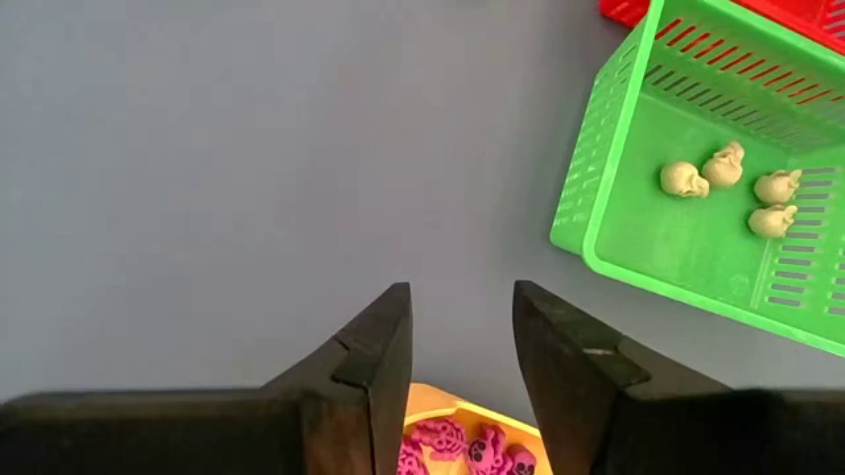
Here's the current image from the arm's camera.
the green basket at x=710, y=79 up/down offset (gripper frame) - Up: 5.6 centimetres
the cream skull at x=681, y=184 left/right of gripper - Right
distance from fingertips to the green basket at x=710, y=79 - 17.4 centimetres
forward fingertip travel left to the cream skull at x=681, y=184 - 10.4 centimetres
